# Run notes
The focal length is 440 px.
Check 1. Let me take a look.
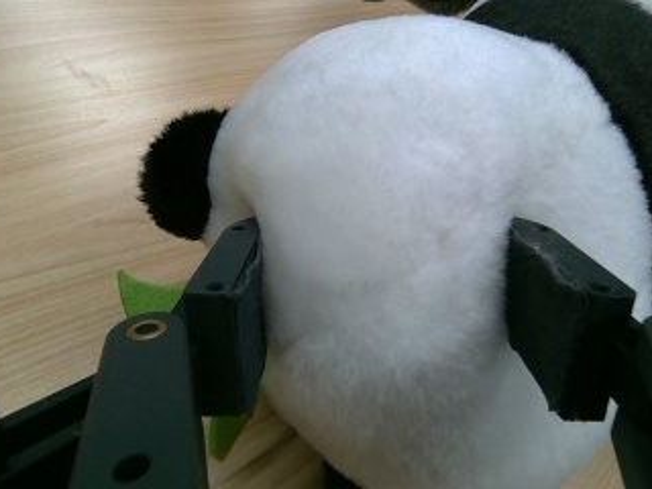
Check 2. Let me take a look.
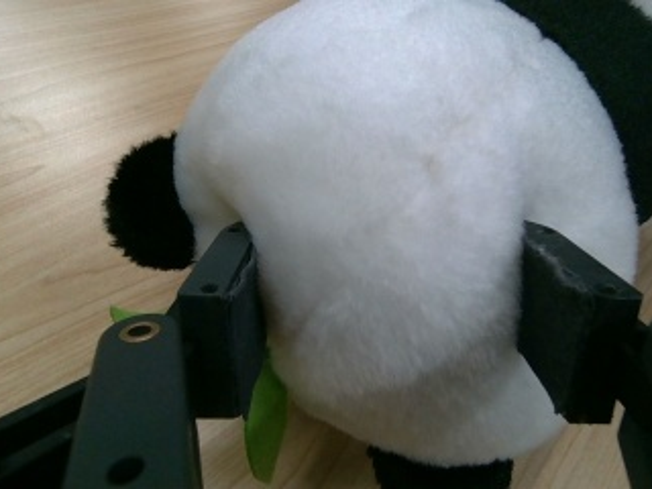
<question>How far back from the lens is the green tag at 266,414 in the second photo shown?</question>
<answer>approximately 10.4 centimetres</answer>
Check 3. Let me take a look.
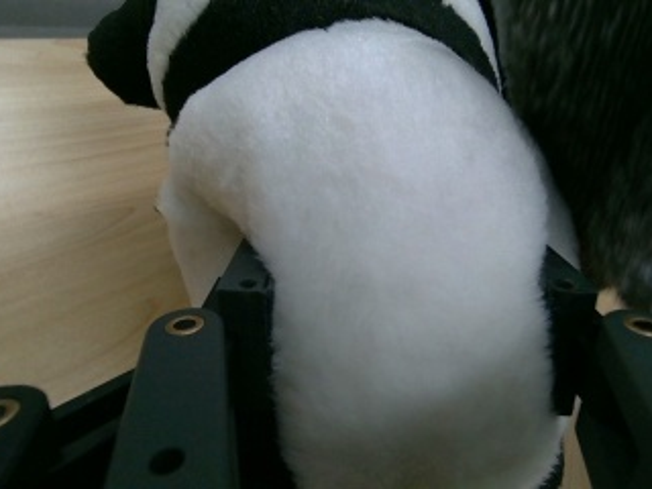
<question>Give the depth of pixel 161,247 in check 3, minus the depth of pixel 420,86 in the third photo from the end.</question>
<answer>14.3 centimetres</answer>
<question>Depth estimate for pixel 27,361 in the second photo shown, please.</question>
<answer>approximately 14.1 centimetres</answer>
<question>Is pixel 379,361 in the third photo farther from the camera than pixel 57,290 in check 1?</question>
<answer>no</answer>
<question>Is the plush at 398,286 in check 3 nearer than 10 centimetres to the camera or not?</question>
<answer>yes</answer>
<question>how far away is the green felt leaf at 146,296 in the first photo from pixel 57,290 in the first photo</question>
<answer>approximately 3.1 centimetres</answer>
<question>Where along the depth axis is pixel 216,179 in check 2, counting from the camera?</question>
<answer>approximately 10.0 centimetres</answer>
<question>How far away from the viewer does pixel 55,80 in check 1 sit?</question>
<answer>approximately 21.7 centimetres</answer>
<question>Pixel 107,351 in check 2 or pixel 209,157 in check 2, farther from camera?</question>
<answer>pixel 209,157 in check 2</answer>
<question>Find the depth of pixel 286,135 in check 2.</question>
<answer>approximately 9.9 centimetres</answer>
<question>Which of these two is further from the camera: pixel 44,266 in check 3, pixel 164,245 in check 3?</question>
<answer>pixel 164,245 in check 3</answer>
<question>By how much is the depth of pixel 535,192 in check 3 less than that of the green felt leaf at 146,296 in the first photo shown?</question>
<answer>6.1 centimetres</answer>
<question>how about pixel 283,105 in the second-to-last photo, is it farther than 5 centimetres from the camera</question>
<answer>yes</answer>
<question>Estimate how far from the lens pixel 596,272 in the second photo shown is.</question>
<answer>approximately 7.3 centimetres</answer>
